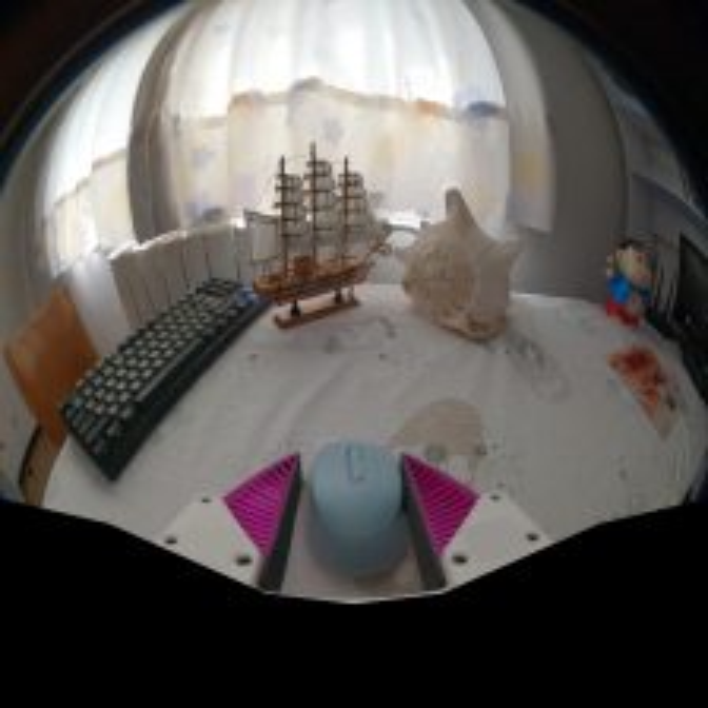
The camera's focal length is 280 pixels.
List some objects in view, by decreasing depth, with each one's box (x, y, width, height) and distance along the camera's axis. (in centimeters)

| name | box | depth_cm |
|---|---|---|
| white radiator | [111, 224, 142, 105] | 61.3 |
| white conch shell | [395, 190, 127, 148] | 33.6 |
| wooden model sailing ship | [243, 145, 149, 184] | 30.2 |

